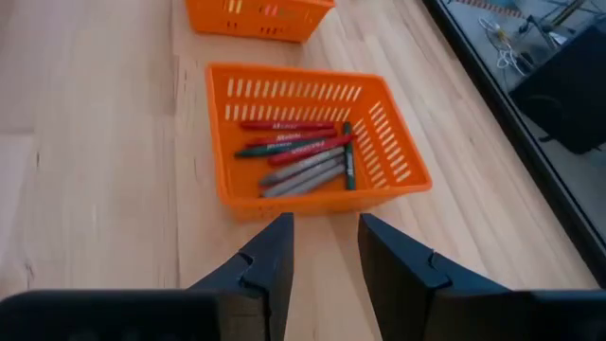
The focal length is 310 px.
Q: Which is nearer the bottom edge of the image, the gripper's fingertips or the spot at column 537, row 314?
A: the spot at column 537, row 314
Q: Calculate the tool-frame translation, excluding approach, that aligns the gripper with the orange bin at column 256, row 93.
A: left 4.7 centimeters and up 2.9 centimeters
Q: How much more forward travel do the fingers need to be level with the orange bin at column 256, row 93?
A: about 15.9 centimeters
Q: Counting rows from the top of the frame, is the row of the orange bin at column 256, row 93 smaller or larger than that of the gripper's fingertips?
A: smaller
